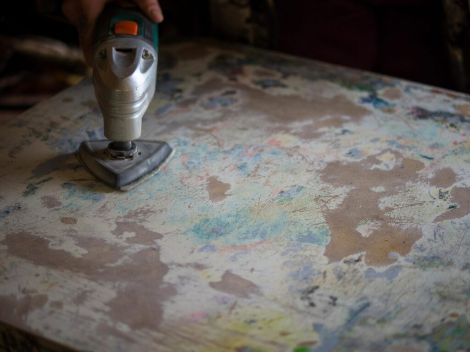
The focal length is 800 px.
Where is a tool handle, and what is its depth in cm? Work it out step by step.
Location: (125, 25)
Edge pixels: (97, 21), (158, 30)
Size in pixels = sqrt((158 - 97)^2 + (30 - 21)^2) = 62 px
Physical size ≈ 6.4 cm
Depth = focal length * physical size / size in pixels = 800 * 6.4 / 62 = 82.6 cm
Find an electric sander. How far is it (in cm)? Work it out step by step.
Location: (124, 98)
Edge pixels: (123, 189), (125, 8)
Size in pixels = sqrt((125 - 123)^2 + (189 - 8)^2) = 181 px
Physical size ≈ 18.2 cm
Depth = focal length * physical size / size in pixels = 800 * 18.2 / 181 = 80.4 cm
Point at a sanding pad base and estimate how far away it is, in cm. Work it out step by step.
Location: (124, 167)
Edge pixels: (81, 162), (170, 158)
Size in pixels = sqrt((170 - 81)^2 + (162 - 158)^2) = 89 px
Physical size ≈ 9.2 cm
Depth = focal length * physical size / size in pixels = 800 * 9.2 / 89 = 82.7 cm
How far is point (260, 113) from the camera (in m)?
0.927
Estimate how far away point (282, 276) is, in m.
0.712
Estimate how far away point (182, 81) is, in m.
0.982
